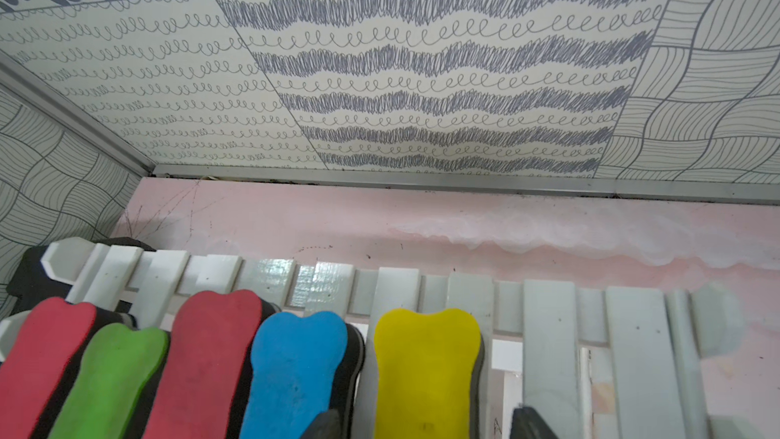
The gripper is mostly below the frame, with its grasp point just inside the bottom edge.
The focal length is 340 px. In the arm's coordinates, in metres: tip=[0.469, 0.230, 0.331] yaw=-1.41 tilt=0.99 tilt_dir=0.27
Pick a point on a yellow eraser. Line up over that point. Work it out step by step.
Yellow eraser: at (424, 357)
Where the gripper would land: (428, 428)
Error right in the image ≈ -0.001 m
Error up in the image ≈ 0.019 m
Image right, in the arm's axes = (cos(yaw), sin(yaw)) = (cos(-1.41), sin(-1.41)) = (0.160, -0.987)
Image up, in the arm's axes = (-sin(yaw), cos(yaw)) = (0.987, 0.160)
Move = error right × image right + error up × image up = -0.001 × (0.160, -0.987) + 0.019 × (0.987, 0.160) = (0.019, 0.004) m
Target = tip + move = (0.469, 0.230) + (0.019, 0.004) = (0.488, 0.234) m
Length of the move = √(0.019² + 0.004²) = 0.019 m
Lined up already (within 0.02 m)? 0.019 < 0.02, so yes
